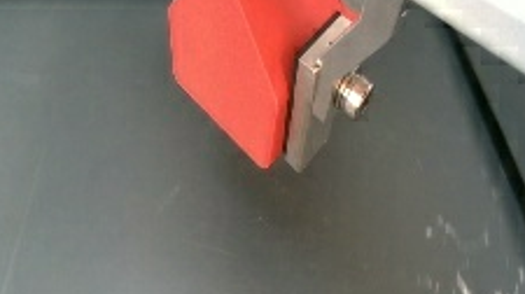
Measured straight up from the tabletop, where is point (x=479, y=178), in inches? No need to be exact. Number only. 0
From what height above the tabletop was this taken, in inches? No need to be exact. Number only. 6
